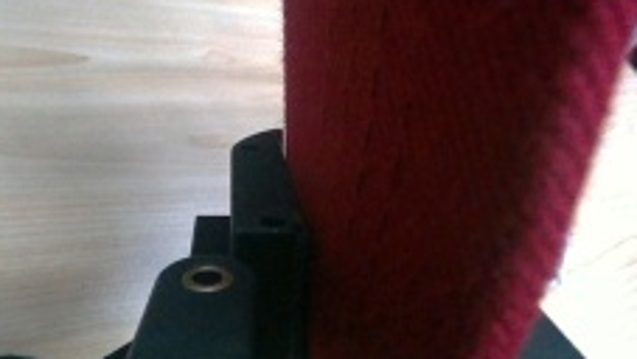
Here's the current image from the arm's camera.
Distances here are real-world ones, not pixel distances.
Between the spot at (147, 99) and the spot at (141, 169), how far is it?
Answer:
4.3 centimeters
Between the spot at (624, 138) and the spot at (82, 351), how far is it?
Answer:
46.7 centimeters
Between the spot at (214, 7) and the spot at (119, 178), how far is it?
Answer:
15.1 centimeters
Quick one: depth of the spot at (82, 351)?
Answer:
18.9 centimeters
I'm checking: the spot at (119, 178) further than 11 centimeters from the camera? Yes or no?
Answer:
yes
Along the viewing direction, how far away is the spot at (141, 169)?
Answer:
24.6 centimeters
